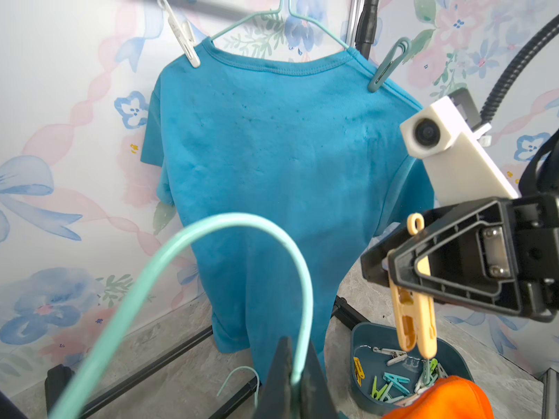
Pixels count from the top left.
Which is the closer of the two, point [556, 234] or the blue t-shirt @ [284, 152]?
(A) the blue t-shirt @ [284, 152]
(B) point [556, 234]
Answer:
B
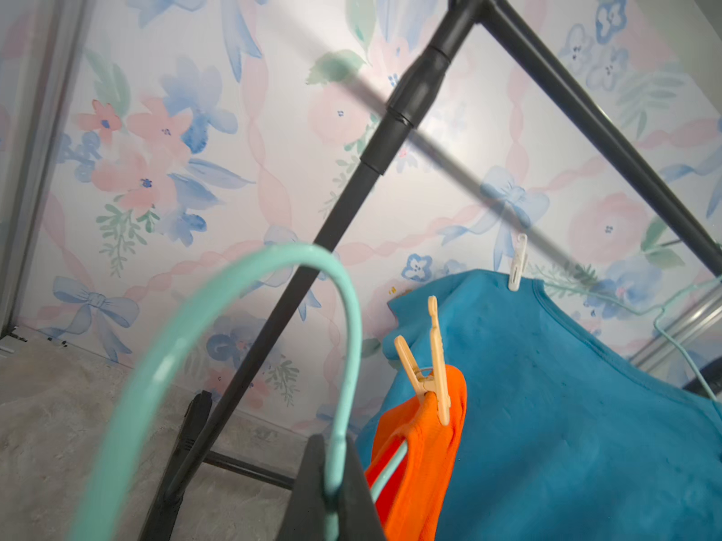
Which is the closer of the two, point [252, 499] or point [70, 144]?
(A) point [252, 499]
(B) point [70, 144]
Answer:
B
